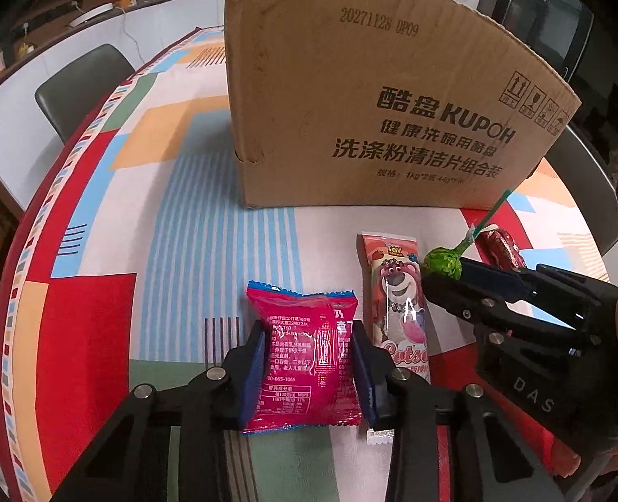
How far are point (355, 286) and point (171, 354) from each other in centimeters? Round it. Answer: 11 centimeters
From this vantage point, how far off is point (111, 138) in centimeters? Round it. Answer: It's roughly 21 centimeters from the lens.
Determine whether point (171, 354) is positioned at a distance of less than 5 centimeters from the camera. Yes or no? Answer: No
